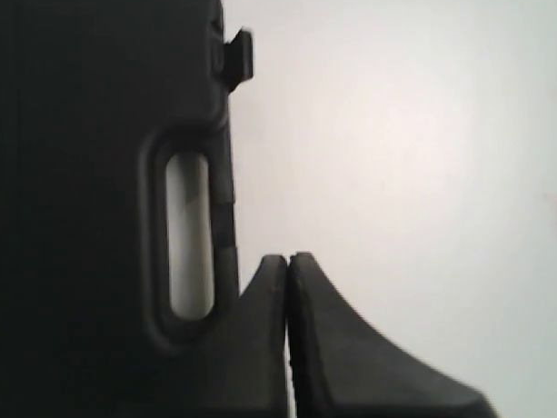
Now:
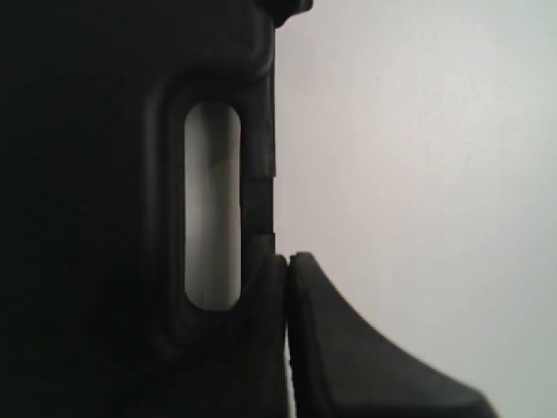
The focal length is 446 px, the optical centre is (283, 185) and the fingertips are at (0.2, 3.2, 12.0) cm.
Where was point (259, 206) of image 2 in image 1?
[225, 227]
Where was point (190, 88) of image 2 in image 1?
[169, 141]
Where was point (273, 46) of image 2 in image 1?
[227, 107]
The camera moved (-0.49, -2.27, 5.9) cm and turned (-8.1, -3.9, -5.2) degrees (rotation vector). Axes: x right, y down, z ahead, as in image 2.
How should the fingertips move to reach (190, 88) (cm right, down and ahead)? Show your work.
In image 1: (169, 141)
Lens distortion: small
Without the rotation = (169, 141) rotated by (8.1, 3.9, 5.2) degrees = (206, 68)
Parallax in y = 68 − 88 = -20 px
Pixels from centre = 68 − 185 = -117 px
Depth = (focal length × move down − pixels from centre × move ahead) / parallax = (446 × (-2.27) − (-117) × 5.9) / (-20) = (-1012.42 − (-690.3)) / (-20) = -322.12 / (-20) = 16.1 cm
Right of the camera = (x − centre x) × depth / focal length = (190 − 283) × 16.1 / 446 = -3.4 cm
Down from the camera = (y − centre y) × depth / focal length = (88 − 185) × 16.1 / 446 = -3.5 cm
Offset = (right, down, depth) − fingertips = (-3.4, -3.5, 16.1) − (0.2, 3.2, 12.0) = (-3.6, -6.7, 4.1) cm
Between the fingers? no
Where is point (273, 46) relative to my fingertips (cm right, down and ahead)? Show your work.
In image 1: (227, 107)
Lens distortion: small
Without the rotation = (227, 107) rotated by (8.1, 3.9, 5.2) degrees = (267, 37)
Parallax in y = 37 − 46 = -9 px, too small to triangulate
Depth by eye ≈ 15.8 cm
Right of the camera = (x − centre x) × depth / focal length = (273 − 283) × 15.8 / 446 = -0.4 cm
Down from the camera = (y − centre y) × depth / focal length = (46 − 185) × 15.8 / 446 = -4.9 cm
Offset = (right, down, depth) − fingertips = (-0.4, -4.9, 15.8) − (0.2, 3.2, 12.0) = (-0.6, -8.1, 3.8) cm
Between the fingers? no
